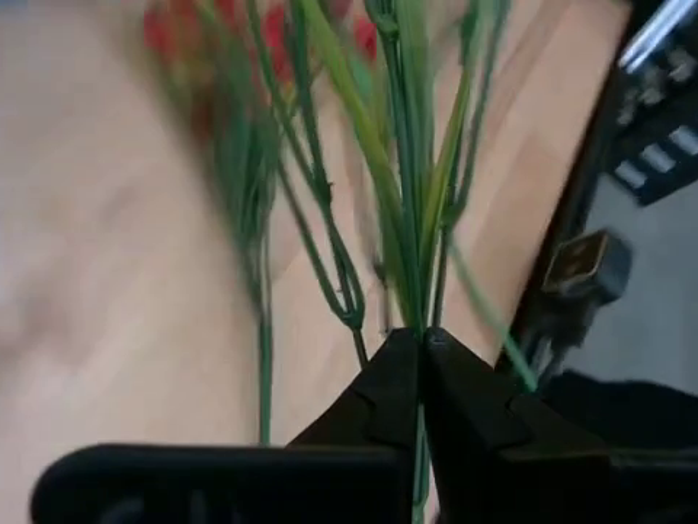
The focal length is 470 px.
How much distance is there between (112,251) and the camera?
0.796 feet

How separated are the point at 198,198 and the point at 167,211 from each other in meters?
0.02

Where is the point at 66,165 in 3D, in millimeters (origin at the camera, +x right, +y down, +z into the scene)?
(-149, -51, 249)

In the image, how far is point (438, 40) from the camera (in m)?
0.40

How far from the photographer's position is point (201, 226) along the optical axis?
0.27 m

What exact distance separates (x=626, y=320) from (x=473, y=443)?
5.786ft

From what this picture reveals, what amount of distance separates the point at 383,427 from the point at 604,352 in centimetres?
164.4

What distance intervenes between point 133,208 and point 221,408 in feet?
0.38

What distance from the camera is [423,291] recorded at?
11.0 centimetres

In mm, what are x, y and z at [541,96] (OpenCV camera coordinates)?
(176, -151, 427)

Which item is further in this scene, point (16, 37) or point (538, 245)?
point (538, 245)

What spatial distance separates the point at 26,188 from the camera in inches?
9.36

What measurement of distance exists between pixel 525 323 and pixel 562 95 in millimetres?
246

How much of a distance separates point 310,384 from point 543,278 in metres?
0.19

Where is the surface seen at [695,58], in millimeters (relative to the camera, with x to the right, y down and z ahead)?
(422, -247, 561)

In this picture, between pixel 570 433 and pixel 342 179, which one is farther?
pixel 342 179

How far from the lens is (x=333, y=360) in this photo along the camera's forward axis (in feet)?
0.87

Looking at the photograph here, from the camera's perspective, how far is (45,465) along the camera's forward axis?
0.659 feet

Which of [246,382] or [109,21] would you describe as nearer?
[246,382]

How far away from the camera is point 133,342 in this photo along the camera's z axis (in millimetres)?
231

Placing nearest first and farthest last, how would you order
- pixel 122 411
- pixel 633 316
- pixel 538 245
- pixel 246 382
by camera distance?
pixel 122 411
pixel 246 382
pixel 538 245
pixel 633 316

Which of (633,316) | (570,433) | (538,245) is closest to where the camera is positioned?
(570,433)

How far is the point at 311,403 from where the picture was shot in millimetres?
252
